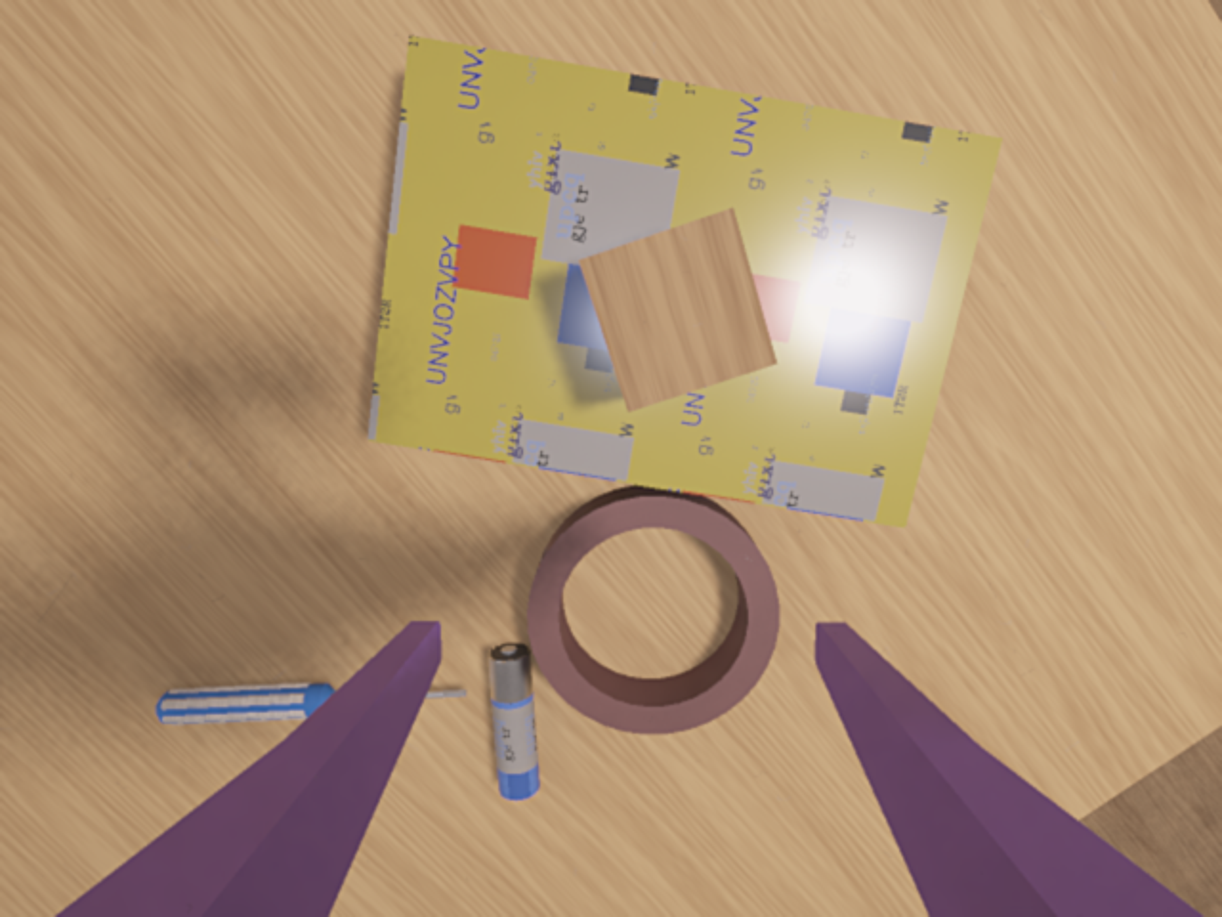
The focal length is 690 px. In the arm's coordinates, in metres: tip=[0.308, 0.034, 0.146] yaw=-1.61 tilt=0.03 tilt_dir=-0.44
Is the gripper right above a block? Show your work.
Block: pixel (678, 310)
Going straight down, the gripper lands at: (622, 478)
Error right in the image ≈ 0.015 m
Error up in the image ≈ 0.066 m
Image right, in the arm's axes = (cos(yaw), sin(yaw)) = (cos(-1.61), sin(-1.61)) = (-0.039, -0.999)
Image up, in the arm's axes = (-sin(yaw), cos(yaw)) = (0.999, -0.039)
Move = error right × image right + error up × image up = 0.015 × (-0.039, -0.999) + 0.066 × (0.999, -0.039) = (0.065, -0.018) m
New position = tip + move = (0.308, 0.034) + (0.065, -0.018) = (0.373, 0.016) m
Length of the move = √(0.065² + (-0.018)²) = 0.067 m
Lined up (within 0.02 m)? 0.067 ≥ 0.02, so no
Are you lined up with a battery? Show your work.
Battery: pixel (514, 721)
Going straight down, the gripper lands at: (622, 478)
Error right in the image ≈ -0.046 m
Error up in the image ≈ -0.101 m
Image right, in the arm's axes = (cos(yaw), sin(yaw)) = (cos(-1.61), sin(-1.61)) = (-0.039, -0.999)
Image up, in the arm's axes = (-sin(yaw), cos(yaw)) = (0.999, -0.039)
Move = error right × image right + error up × image up = -0.046 × (-0.039, -0.999) + (-0.101) × (0.999, -0.039) = (-0.099, 0.050) m
New position = tip + move = (0.308, 0.034) + (-0.099, 0.050) = (0.209, 0.084) m
Length of the move = √((-0.099)² + 0.050²) = 0.111 m
Lined up (within 0.02 m)? 0.111 ≥ 0.02, so no
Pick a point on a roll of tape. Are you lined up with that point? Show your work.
Roll of tape: pixel (673, 692)
Going straight down, the gripper lands at: (622, 478)
Error right in the image ≈ 0.021 m
Error up in the image ≈ -0.090 m
Image right, in the arm's axes = (cos(yaw), sin(yaw)) = (cos(-1.61), sin(-1.61)) = (-0.039, -0.999)
Image up, in the arm's axes = (-sin(yaw), cos(yaw)) = (0.999, -0.039)
Move = error right × image right + error up × image up = 0.021 × (-0.039, -0.999) + (-0.090) × (0.999, -0.039) = (-0.091, -0.017) m
New position = tip + move = (0.308, 0.034) + (-0.091, -0.017) = (0.217, 0.017) m
Length of the move = √((-0.091)² + (-0.017)²) = 0.093 m
Lined up (within 0.02 m)? 0.093 ≥ 0.02, so no
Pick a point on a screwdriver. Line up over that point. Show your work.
Screwdriver: pixel (251, 702)
Going straight down, the gripper lands at: (622, 478)
Error right in the image ≈ -0.159 m
Error up in the image ≈ -0.095 m
Image right, in the arm's axes = (cos(yaw), sin(yaw)) = (cos(-1.61), sin(-1.61)) = (-0.039, -0.999)
Image up, in the arm's axes = (-sin(yaw), cos(yaw)) = (0.999, -0.039)
Move = error right × image right + error up × image up = -0.159 × (-0.039, -0.999) + (-0.095) × (0.999, -0.039) = (-0.089, 0.163) m
New position = tip + move = (0.308, 0.034) + (-0.089, 0.163) = (0.219, 0.197) m
Length of the move = √((-0.089)² + 0.163²) = 0.186 m
Lined up already (within 0.02 m)? 0.186 ≥ 0.02, so no
